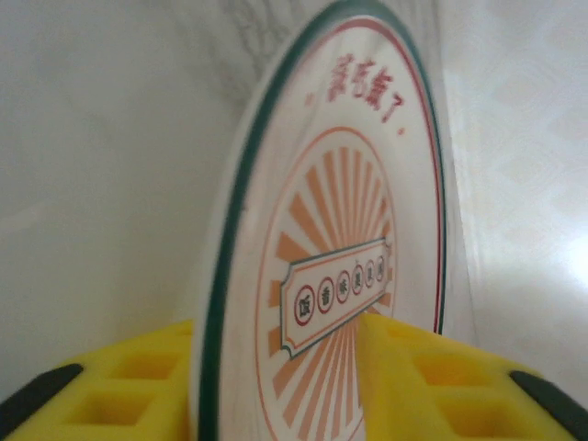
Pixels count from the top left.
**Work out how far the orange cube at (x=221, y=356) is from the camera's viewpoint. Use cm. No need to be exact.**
not visible

**What direction, left or right, puts the gripper in line with the single round plate at (x=340, y=257)?**
right

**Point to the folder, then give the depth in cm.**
folder not found

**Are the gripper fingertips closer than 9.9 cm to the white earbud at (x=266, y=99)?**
not in this picture

